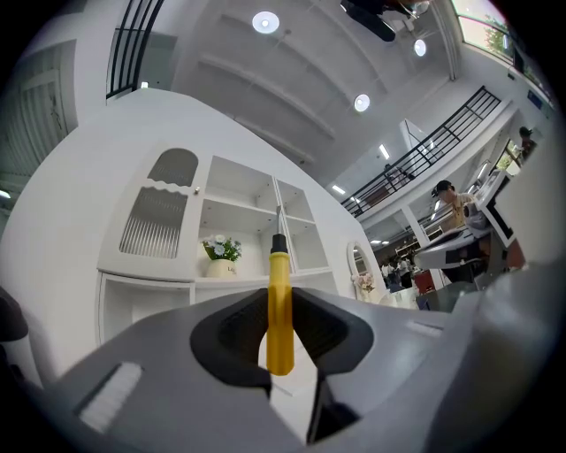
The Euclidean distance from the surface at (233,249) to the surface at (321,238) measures 555 mm.
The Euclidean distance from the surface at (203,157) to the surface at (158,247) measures 477 mm.
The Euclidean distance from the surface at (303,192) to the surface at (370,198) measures 4410 mm.
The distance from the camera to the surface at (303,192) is 1003 mm.
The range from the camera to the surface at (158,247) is 305 mm.
